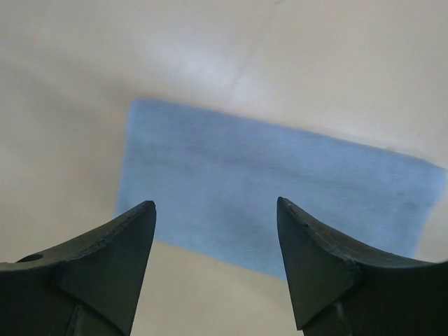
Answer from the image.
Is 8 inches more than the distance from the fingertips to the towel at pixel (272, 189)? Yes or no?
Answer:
Yes.
